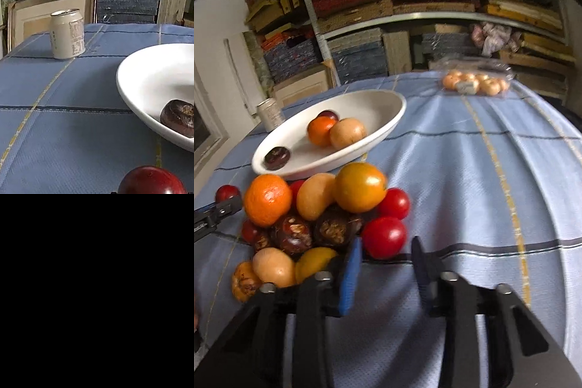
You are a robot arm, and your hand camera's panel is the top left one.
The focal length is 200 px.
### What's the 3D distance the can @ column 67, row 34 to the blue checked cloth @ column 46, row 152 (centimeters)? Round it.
23 centimeters

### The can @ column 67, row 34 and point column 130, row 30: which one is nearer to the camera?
The can @ column 67, row 34

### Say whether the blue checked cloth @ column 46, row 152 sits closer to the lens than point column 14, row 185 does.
No

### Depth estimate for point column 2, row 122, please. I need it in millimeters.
244 millimeters

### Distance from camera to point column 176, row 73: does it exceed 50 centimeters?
No

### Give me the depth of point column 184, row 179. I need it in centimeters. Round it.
15 centimeters

